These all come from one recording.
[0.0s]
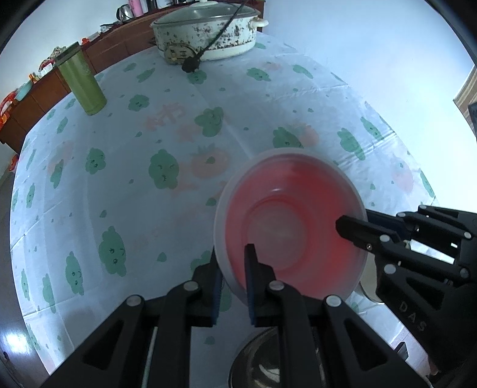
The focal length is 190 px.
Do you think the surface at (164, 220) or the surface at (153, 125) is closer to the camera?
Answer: The surface at (164, 220).
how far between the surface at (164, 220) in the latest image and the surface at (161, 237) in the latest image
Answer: 2.1 centimeters.
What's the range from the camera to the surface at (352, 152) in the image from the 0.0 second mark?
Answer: 26.8 centimeters.
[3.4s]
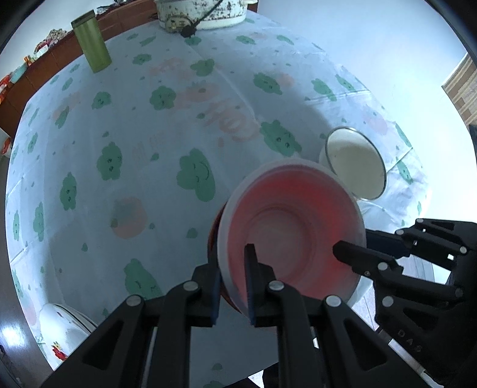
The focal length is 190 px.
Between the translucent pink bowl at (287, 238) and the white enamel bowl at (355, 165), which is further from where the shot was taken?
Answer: The white enamel bowl.
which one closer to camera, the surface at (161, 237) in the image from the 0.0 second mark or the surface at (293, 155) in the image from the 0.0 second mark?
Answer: The surface at (293, 155) in the image from the 0.0 second mark.
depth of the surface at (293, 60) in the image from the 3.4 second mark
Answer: 33.5 centimeters.
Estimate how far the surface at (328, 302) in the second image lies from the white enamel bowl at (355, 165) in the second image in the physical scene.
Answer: 25.3 centimeters.
